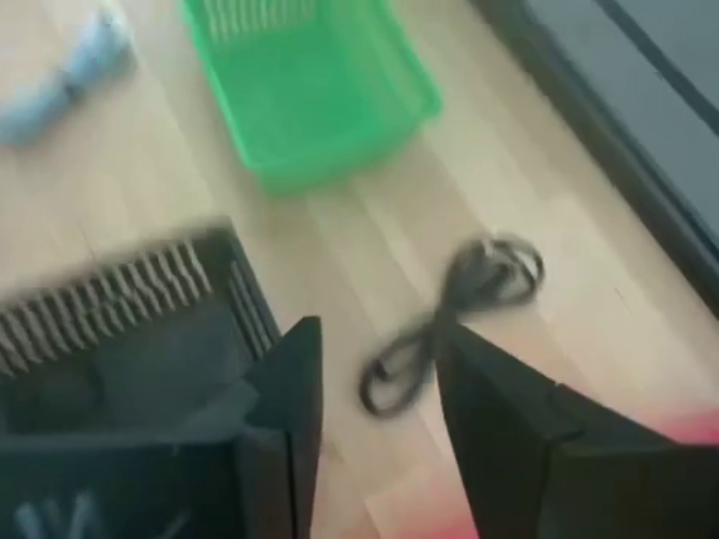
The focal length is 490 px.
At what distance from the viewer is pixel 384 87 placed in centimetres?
30.4

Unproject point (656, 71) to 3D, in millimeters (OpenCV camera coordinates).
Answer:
(864, -577, 1426)

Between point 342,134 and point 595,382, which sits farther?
point 342,134

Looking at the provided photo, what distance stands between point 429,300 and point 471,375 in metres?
0.199

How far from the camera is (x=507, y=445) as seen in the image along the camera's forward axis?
73 mm

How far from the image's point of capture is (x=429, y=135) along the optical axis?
32.4 centimetres

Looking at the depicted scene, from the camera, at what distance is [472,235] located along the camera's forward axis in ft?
0.987

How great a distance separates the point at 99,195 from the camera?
0.284m

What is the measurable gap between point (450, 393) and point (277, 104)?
269 millimetres

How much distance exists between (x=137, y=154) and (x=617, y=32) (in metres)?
1.620

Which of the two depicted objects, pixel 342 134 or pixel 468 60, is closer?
pixel 342 134

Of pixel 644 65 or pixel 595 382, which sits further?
pixel 644 65

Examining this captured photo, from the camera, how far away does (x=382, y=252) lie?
0.290 m

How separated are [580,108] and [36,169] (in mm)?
348

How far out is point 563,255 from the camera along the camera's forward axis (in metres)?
0.303

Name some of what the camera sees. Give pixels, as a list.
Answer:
- black cord (456, 318)

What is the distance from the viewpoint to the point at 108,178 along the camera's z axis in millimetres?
289

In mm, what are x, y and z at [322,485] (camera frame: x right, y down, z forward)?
(-18, 108, 241)
